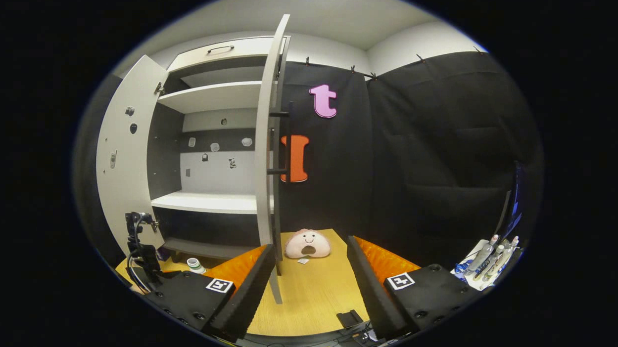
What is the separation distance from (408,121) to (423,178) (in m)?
0.396

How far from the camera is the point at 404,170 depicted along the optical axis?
83.1cm

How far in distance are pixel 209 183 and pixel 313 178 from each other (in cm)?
58.7

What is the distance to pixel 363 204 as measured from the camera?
3.330 feet

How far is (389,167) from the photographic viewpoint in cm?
92.5

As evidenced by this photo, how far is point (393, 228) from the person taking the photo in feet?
2.882

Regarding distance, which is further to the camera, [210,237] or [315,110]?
[315,110]

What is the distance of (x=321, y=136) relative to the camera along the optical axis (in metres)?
0.922

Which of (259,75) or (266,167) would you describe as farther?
(259,75)

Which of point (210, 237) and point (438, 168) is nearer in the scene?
point (210, 237)

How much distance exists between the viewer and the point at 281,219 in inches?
35.11

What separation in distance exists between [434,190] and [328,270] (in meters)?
0.725

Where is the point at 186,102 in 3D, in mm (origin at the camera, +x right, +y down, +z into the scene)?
(-533, -356, 455)

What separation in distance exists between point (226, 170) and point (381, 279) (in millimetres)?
769

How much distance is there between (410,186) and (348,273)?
65.2cm

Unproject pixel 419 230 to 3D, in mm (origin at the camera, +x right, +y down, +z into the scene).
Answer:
(673, 386, 720)

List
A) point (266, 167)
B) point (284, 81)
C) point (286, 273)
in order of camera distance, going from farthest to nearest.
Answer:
point (284, 81) → point (286, 273) → point (266, 167)

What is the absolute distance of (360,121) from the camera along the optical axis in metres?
0.982

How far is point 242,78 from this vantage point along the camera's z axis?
564 millimetres

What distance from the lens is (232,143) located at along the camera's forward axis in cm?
68.6

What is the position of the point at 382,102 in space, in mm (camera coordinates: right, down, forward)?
(526, -576, 923)

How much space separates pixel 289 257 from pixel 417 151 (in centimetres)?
94.6

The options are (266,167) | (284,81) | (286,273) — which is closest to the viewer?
(266,167)
